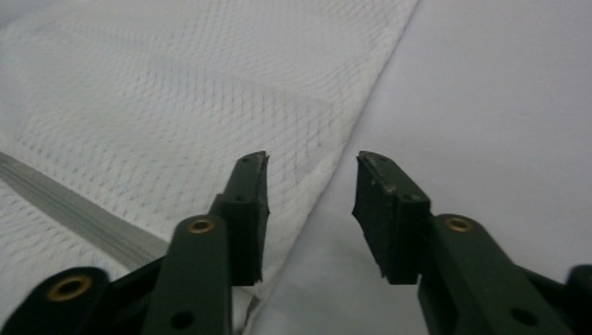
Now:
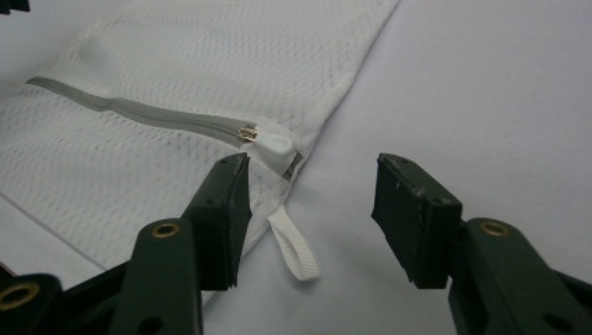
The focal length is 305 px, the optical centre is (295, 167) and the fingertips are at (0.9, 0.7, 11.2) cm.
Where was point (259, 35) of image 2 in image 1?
[217, 75]
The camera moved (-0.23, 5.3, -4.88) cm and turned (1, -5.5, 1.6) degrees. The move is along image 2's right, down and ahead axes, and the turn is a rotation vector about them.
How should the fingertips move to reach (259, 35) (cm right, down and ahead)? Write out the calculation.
Same point in image 1: (217, 75)
Lens distortion: small
Without the rotation = (217, 75) rotated by (-1, 5.5, -1.6) degrees = (245, 84)
Shift in y = 84 - 35 = 49 px
Pixels from centre = 84 - 167 = -83 px
Depth = (focal length * move down - pixels from centre * move ahead) / shift = (305 * 5.3 - (-83) * (-4.88)) / 49 = (1616.5 - 405.04) / 49 = 1211.46 / 49 = 24.7 cm
Right of the camera = (x - centre x) * depth / focal length = (259 - 295) * 24.7 / 305 = -2.9 cm
Down from the camera = (y - centre y) * depth / focal length = (35 - 167) * 24.7 / 305 = -10.7 cm
Offset = (right, down, depth) - fingertips = (-2.9, -10.7, 24.7) - (0.9, 0.7, 11.2) = (-3.8, -11.4, 13.5) cm
Would closing now pinch that exact spot? no
